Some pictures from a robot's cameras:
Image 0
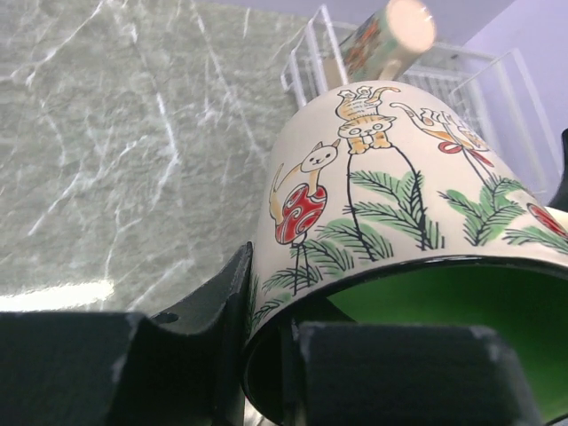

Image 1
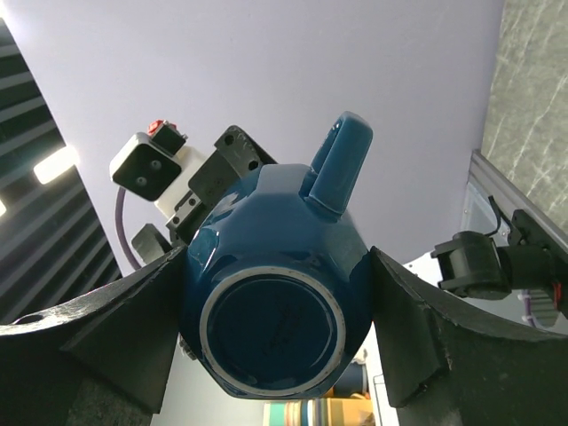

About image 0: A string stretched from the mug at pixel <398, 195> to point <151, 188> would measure 38 cm.
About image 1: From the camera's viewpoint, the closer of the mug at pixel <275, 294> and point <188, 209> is the mug at pixel <275, 294>.
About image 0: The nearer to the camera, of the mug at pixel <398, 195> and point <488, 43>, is the mug at pixel <398, 195>.
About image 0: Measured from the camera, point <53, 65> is 41 cm away.
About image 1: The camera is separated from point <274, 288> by 11 cm.
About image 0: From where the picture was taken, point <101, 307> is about 36 cm away.
